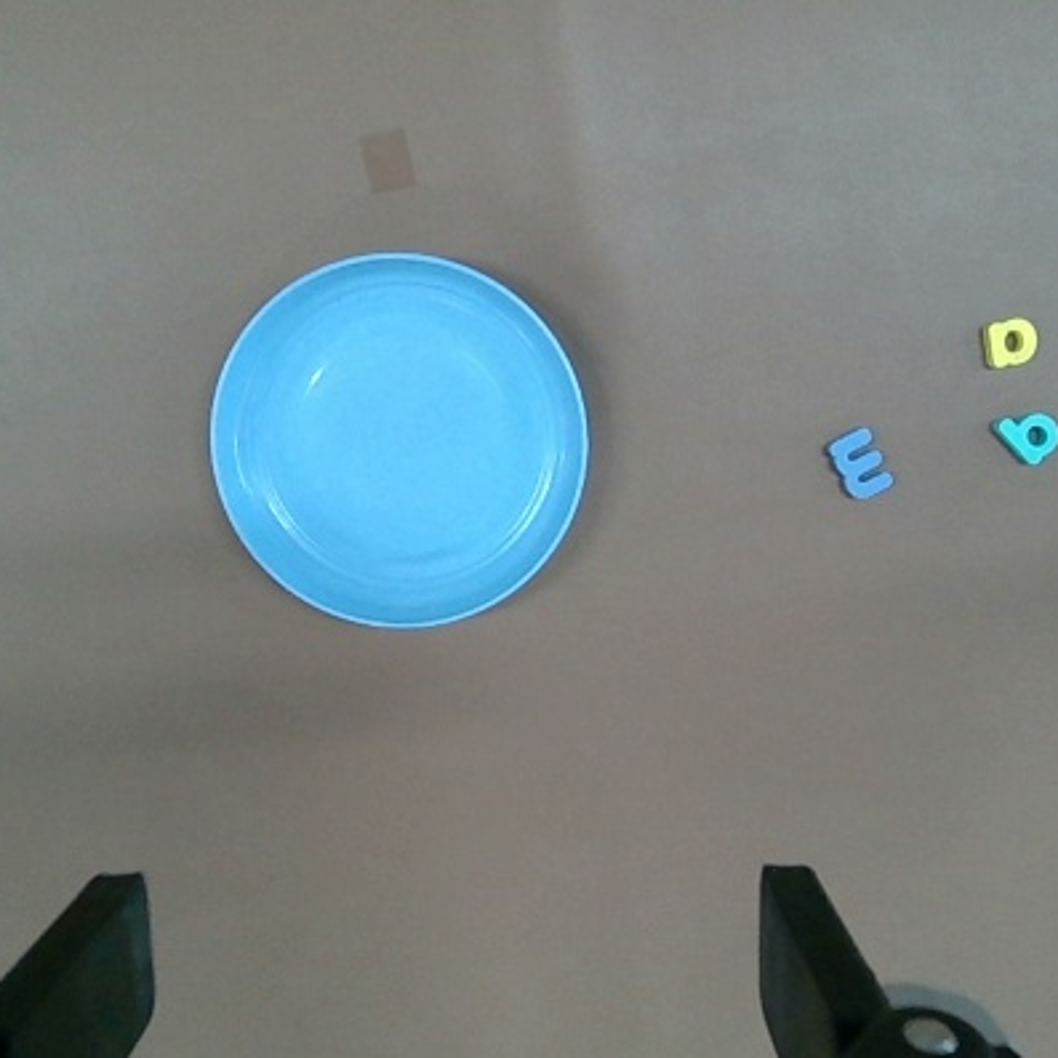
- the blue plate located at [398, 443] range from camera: 56 centimeters
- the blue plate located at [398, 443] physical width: 20 centimeters
